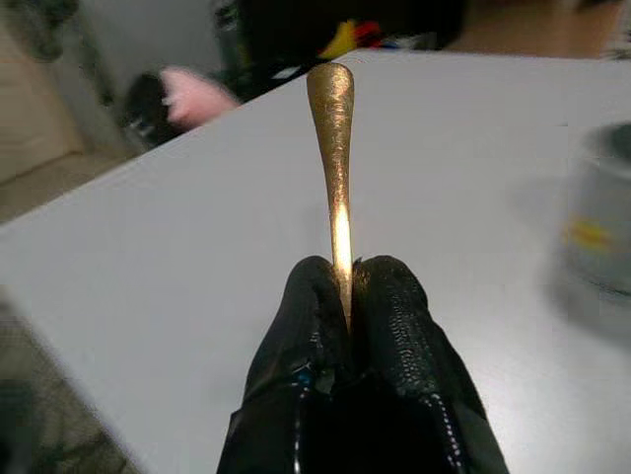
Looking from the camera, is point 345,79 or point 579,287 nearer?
point 345,79

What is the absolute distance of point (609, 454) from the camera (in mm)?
176

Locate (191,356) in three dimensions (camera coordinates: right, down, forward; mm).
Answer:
(-79, 78, 253)

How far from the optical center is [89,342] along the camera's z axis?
0.28 meters

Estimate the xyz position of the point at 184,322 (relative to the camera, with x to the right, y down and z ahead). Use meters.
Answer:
(-0.091, 0.061, 0.277)

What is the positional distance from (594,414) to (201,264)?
268 millimetres

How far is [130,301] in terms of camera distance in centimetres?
30.1

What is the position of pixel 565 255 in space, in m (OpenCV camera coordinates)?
(0.168, 0.015, 0.269)

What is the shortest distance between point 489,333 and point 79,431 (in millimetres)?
948

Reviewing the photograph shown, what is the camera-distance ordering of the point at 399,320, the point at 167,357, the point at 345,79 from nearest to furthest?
the point at 399,320
the point at 345,79
the point at 167,357

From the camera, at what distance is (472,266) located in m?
0.28

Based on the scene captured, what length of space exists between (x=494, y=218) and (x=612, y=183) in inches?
4.72

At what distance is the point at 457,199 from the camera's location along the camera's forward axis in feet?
1.11

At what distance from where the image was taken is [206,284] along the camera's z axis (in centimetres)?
30.3

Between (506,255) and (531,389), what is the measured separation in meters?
0.10

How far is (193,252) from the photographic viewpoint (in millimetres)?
337

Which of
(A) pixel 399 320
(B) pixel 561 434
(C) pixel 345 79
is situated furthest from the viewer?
(B) pixel 561 434

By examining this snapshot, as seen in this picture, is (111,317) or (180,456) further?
(111,317)

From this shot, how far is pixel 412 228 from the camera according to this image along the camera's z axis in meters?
0.32

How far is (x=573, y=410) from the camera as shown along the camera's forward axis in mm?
193

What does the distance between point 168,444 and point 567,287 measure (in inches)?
9.88

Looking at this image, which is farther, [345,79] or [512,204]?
[512,204]

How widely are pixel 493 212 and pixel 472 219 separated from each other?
19mm
